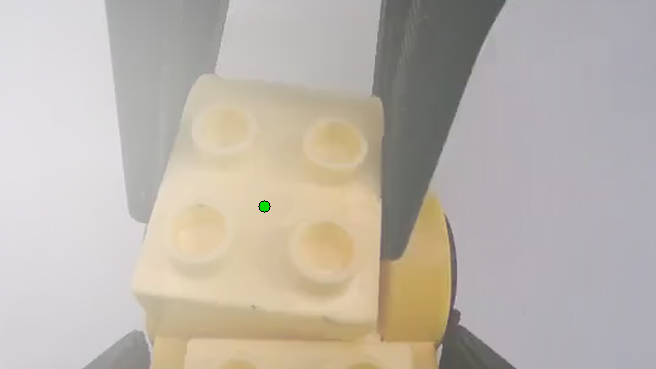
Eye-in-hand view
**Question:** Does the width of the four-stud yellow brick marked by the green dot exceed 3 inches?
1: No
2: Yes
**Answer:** 1

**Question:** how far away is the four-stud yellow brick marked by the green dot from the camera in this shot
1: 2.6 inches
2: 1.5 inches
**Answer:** 1

